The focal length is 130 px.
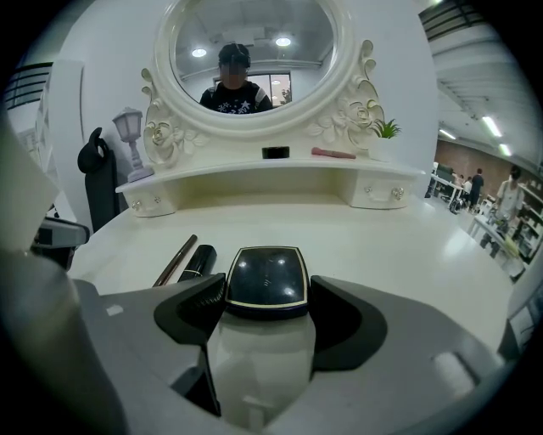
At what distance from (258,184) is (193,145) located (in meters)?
0.198

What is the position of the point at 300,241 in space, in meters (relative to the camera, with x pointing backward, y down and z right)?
(-0.161, 0.035, 0.040)

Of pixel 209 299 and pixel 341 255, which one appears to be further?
pixel 341 255

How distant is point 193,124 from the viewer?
24.2 cm

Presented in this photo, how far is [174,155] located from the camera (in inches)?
11.15

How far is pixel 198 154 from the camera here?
289 mm

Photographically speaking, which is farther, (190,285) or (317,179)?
(317,179)

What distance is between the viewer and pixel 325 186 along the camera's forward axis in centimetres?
30.1

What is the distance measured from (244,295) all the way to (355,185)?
242 mm

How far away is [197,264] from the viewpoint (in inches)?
4.36

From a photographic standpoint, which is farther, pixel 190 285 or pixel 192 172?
pixel 192 172

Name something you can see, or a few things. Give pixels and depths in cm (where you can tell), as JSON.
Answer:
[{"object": "closed black compact", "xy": [265, 273], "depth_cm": 9.3}, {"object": "vanity table", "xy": [399, 246]}, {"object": "makeup pencil", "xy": [175, 261], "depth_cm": 13.0}, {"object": "lipstick tube", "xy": [196, 261], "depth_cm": 11.4}]

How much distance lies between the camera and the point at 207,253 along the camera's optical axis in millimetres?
125

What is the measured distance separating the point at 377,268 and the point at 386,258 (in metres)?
0.023

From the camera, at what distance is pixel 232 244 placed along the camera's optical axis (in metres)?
0.164

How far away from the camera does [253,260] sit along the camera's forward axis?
101 mm

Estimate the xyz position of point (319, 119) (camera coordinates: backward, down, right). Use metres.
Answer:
(-0.240, -0.214, 0.112)

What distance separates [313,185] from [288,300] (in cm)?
27.3
